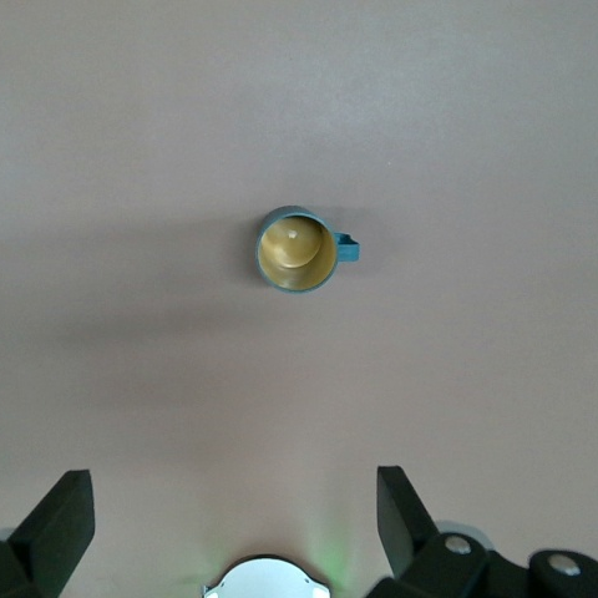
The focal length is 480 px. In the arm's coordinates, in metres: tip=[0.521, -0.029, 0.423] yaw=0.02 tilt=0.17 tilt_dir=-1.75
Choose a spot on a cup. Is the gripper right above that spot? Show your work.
Cup: at (298, 249)
Going straight down, the gripper lands at: (265, 254)
Offset right in the picture ~ 0.037 m
Offset up in the picture ~ 0.004 m
Picture right, in the arm's axes = (cos(yaw), sin(yaw)) = (cos(0.02), sin(0.02)) = (1.000, 0.020)
Picture up, in the arm's axes = (-sin(yaw), cos(yaw)) = (-0.020, 1.000)
Move = offset right * picture right + offset up * picture up = 0.037 * (1.000, 0.020) + 0.004 * (-0.020, 1.000) = (0.037, 0.005) m
Goal = tip + move = (0.521, -0.029) + (0.037, 0.005) = (0.558, -0.024) m
Length of the move = sqrt(0.037**2 + 0.005**2) = 0.037 m
Lined up (within 0.02 m)? 0.037 >= 0.02, so no
